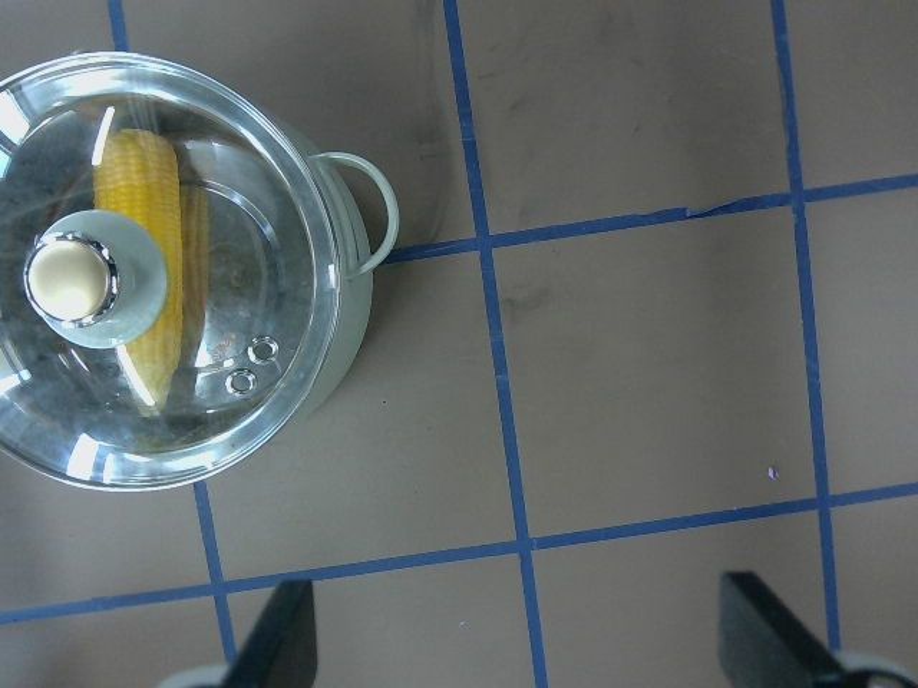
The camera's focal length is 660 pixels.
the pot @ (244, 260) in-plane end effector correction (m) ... left by 0.150; up by 0.087
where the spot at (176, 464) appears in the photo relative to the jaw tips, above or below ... above
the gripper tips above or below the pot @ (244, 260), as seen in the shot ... below
